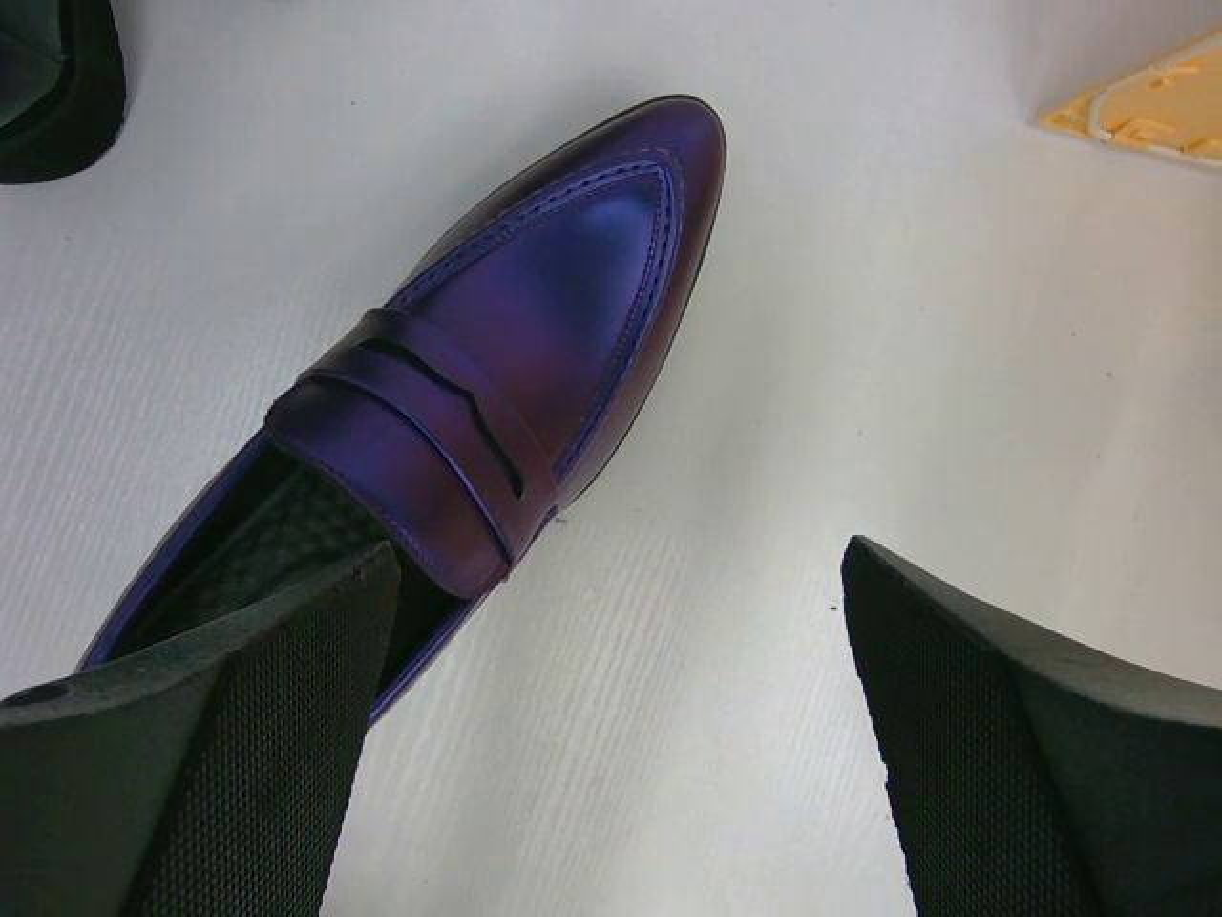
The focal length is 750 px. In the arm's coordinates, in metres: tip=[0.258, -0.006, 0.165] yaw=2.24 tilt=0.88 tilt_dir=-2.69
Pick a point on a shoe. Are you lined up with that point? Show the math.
Shoe: pixel (482, 396)
Spot straight below the gripper: (545, 512)
Offset right in the image ~ -0.020 m
Offset up in the image ~ 0.035 m
Image right, in the arm's axes = (cos(yaw), sin(yaw)) = (cos(2.24), sin(2.24)) = (-0.620, 0.784)
Image up, in the arm's axes = (-sin(yaw), cos(yaw)) = (-0.784, -0.620)
Move = offset right * image right + offset up * image up = -0.020 * (-0.620, 0.784) + 0.035 * (-0.784, -0.620) = (-0.015, -0.037) m
Target = tip + move = (0.258, -0.006) + (-0.015, -0.037) = (0.243, -0.043) m
Distance to move = sqrt((-0.015)**2 + (-0.037)**2) = 0.040 m
Lined up (within 0.02 m)? 0.040 >= 0.02, so no
